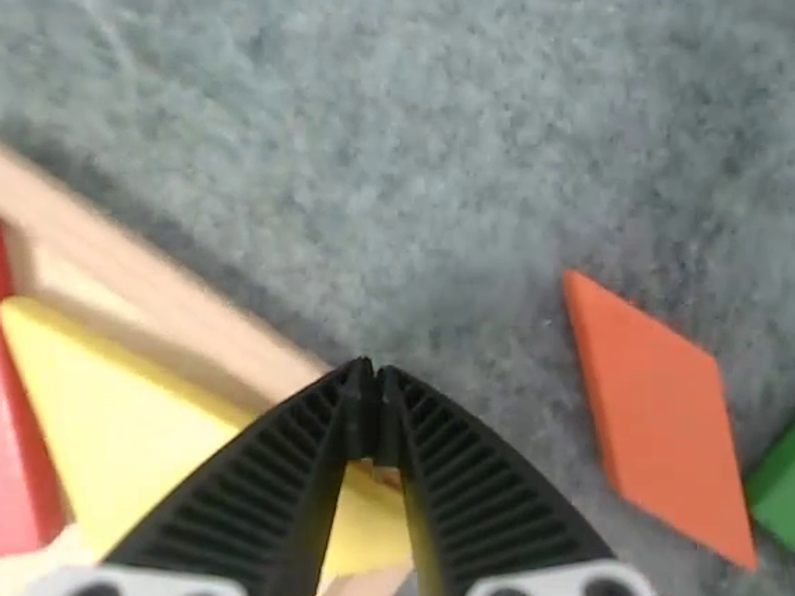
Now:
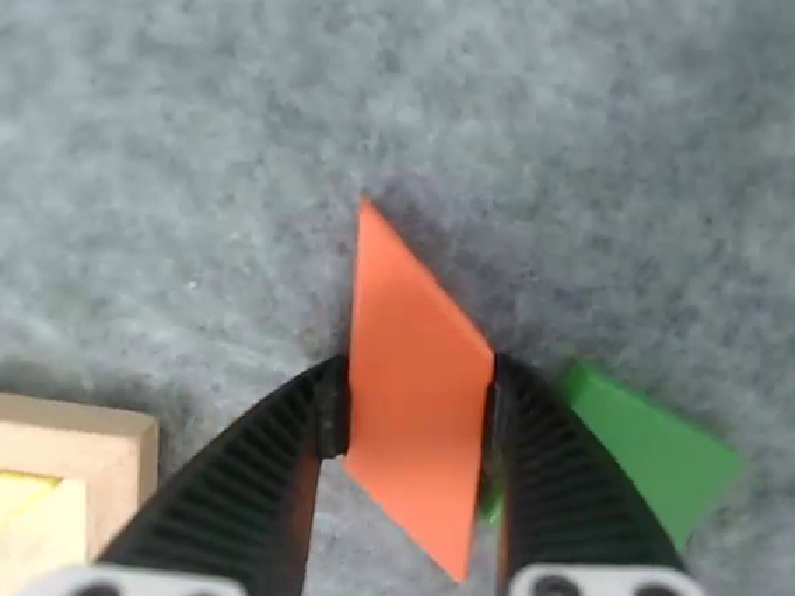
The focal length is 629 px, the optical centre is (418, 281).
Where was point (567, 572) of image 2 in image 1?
on the gripper
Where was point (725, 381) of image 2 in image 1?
out of view
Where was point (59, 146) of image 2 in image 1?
[466, 201]
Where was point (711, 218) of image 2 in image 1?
out of view
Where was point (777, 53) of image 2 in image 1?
out of view
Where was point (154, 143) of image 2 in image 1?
[539, 206]
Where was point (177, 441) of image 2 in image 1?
hidden
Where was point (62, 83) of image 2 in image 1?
[481, 155]
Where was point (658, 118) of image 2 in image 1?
out of view
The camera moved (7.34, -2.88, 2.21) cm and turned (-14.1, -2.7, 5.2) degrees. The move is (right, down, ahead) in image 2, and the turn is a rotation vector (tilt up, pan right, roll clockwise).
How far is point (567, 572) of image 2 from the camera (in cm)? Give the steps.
Match in image 1: it moves with the camera, so can't triangulate
Depth ≈ 7.4 cm
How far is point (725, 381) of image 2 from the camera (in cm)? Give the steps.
Match in image 1: out of view, so can't triangulate
Depth ≈ 12.0 cm
